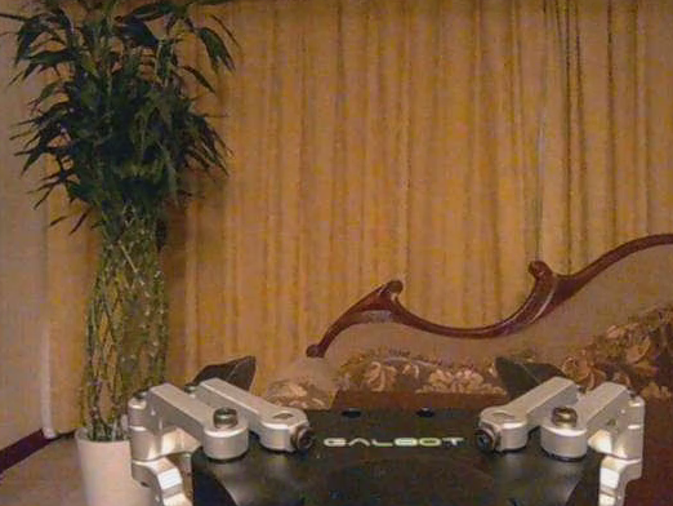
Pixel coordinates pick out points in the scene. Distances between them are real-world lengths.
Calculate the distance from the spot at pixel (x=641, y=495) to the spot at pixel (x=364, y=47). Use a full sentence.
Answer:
From the spot at pixel (x=641, y=495) to the spot at pixel (x=364, y=47) it is 7.8 ft.
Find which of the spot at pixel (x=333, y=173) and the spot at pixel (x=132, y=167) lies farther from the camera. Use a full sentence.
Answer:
Of the spot at pixel (x=333, y=173) and the spot at pixel (x=132, y=167), the camera is farther from the spot at pixel (x=333, y=173).
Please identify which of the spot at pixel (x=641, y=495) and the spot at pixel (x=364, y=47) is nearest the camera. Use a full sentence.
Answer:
Looking at the spot at pixel (x=641, y=495) and the spot at pixel (x=364, y=47), the camera sits closer to the spot at pixel (x=641, y=495).
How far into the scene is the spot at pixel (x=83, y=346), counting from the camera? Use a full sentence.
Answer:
Measured from the camera, the spot at pixel (x=83, y=346) is 8.6 ft away.
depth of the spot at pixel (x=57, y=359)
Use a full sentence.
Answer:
From the lens, the spot at pixel (x=57, y=359) is about 8.7 ft away.
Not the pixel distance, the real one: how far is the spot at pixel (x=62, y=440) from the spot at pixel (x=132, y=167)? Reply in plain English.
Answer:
Straight-line distance, the spot at pixel (x=62, y=440) to the spot at pixel (x=132, y=167): 5.5 ft.
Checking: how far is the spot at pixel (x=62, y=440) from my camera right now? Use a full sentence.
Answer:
The camera sees the spot at pixel (x=62, y=440) at a depth of 8.8 ft.
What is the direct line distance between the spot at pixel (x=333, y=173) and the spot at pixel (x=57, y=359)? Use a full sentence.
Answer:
The 3D distance between the spot at pixel (x=333, y=173) and the spot at pixel (x=57, y=359) comes to 5.6 ft.
